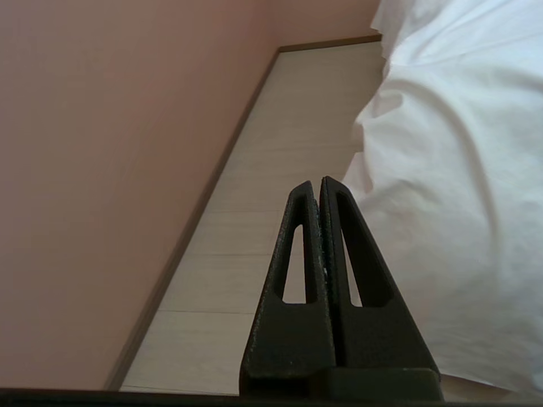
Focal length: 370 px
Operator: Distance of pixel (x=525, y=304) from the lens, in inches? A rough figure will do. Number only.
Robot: 17
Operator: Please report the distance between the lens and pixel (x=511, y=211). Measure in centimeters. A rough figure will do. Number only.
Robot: 41
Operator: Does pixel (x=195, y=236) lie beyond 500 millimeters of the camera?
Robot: Yes.
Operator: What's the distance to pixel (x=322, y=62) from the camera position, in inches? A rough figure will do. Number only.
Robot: 90
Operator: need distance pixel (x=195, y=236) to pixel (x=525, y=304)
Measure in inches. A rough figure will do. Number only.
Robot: 36
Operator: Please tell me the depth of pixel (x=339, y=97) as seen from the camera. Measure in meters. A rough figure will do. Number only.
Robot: 1.81
